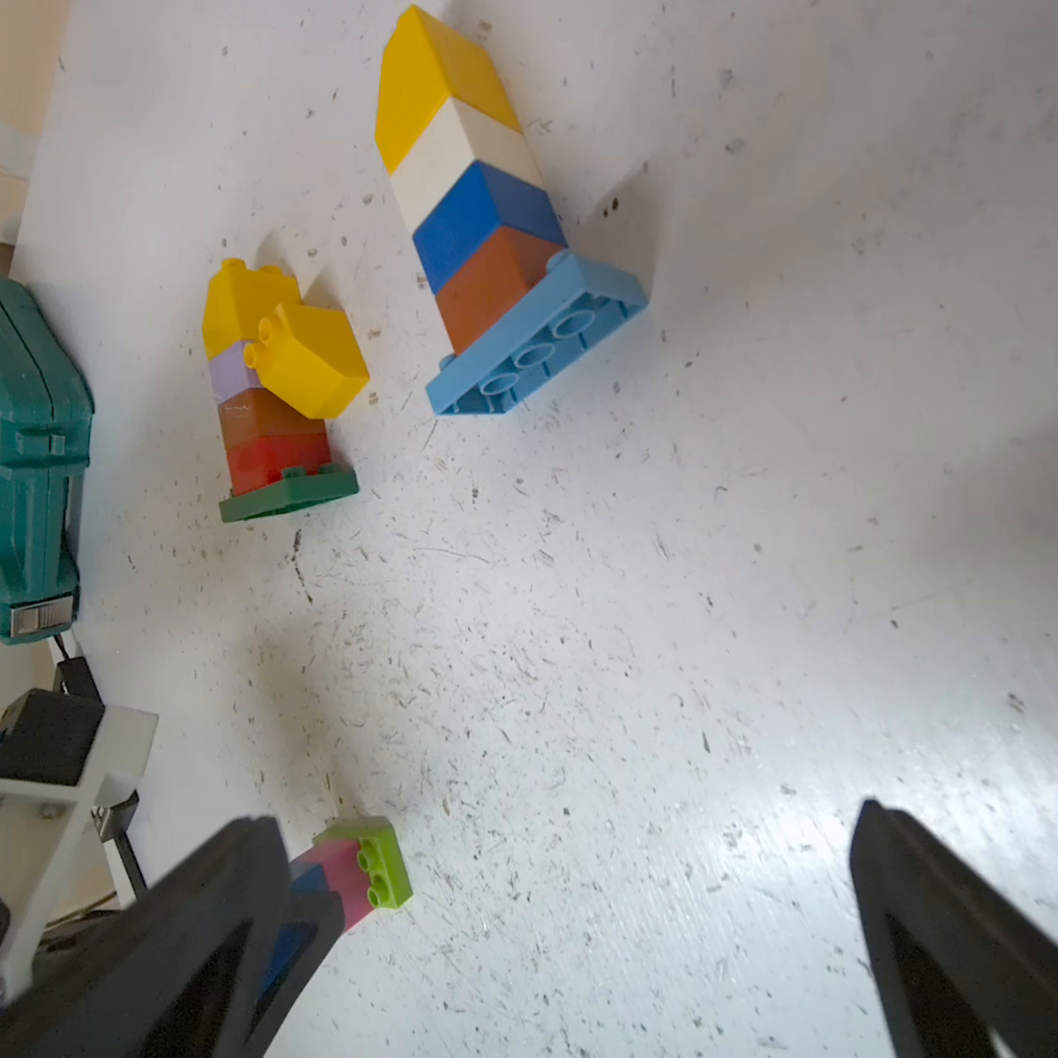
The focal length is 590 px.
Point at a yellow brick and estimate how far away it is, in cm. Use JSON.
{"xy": [434, 68], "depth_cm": 16.5}
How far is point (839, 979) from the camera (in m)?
0.163
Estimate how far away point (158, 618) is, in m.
0.418
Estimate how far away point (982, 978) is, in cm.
6.3
